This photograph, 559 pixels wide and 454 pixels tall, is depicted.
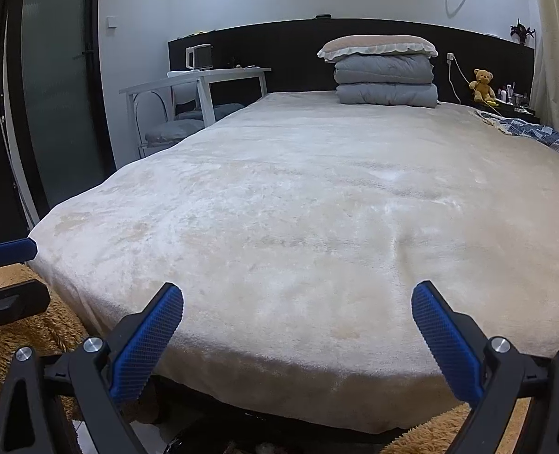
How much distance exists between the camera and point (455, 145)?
0.640 m

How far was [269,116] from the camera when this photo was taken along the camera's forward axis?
3.682 feet

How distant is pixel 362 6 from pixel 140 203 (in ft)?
6.769

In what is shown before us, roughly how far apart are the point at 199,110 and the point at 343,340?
211.1cm

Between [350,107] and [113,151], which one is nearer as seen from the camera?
[350,107]

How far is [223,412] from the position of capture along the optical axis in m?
0.477

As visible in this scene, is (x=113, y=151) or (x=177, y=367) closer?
(x=177, y=367)

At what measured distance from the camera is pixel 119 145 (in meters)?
1.738

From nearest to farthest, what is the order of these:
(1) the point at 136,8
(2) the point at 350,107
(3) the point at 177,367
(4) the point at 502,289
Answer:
(4) the point at 502,289 < (3) the point at 177,367 < (2) the point at 350,107 < (1) the point at 136,8

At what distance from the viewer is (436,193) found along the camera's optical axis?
411 mm

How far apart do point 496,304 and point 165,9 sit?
279.3cm

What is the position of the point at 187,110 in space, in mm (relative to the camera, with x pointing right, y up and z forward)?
(-753, 922, 2068)

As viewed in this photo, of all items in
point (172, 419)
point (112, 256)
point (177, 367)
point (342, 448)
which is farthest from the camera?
point (172, 419)

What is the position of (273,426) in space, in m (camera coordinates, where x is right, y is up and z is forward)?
(-0.017, -0.393, 0.458)

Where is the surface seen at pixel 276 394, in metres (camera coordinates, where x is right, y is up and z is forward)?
(-0.006, -0.182, 0.271)

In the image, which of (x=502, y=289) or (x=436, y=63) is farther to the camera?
(x=436, y=63)

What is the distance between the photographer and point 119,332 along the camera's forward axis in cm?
8.2

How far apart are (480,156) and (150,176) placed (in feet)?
2.629

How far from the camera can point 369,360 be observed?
0.748 ft

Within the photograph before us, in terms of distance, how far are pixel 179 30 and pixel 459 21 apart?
231.6 cm

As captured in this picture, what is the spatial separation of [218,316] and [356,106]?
4.586 feet

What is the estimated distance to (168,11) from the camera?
182.1cm

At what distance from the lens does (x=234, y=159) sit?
1.998ft
